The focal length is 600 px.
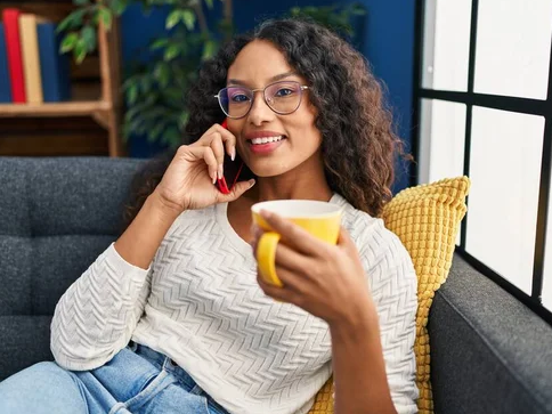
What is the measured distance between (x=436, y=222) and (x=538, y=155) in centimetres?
24

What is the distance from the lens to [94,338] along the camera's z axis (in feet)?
3.48

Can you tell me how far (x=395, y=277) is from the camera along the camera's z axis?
1.03 meters

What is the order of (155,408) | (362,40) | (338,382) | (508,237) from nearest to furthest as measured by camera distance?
(338,382) → (155,408) → (508,237) → (362,40)

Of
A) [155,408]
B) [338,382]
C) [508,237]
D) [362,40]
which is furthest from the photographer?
[362,40]

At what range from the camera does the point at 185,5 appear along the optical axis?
217 cm

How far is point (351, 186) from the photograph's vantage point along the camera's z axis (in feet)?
3.94

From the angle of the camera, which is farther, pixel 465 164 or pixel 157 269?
pixel 465 164

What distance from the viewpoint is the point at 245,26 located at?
2.63 metres

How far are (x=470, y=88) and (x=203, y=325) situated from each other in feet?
2.96

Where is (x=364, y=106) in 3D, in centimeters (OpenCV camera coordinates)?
(18, -21, 123)

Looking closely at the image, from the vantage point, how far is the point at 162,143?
101 inches

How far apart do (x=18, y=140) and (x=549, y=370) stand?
253cm

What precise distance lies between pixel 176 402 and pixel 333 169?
53cm

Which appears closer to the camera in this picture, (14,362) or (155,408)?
(155,408)

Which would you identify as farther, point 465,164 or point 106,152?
point 106,152

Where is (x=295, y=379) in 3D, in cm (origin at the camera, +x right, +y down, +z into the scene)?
(4, 31, 107)

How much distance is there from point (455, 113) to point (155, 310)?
0.99 meters

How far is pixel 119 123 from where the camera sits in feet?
8.15

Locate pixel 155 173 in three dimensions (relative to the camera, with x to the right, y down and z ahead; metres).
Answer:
(-0.28, -0.08, 1.38)

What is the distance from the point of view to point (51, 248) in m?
1.45

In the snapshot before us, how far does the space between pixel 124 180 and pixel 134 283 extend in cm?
49

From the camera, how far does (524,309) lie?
100cm
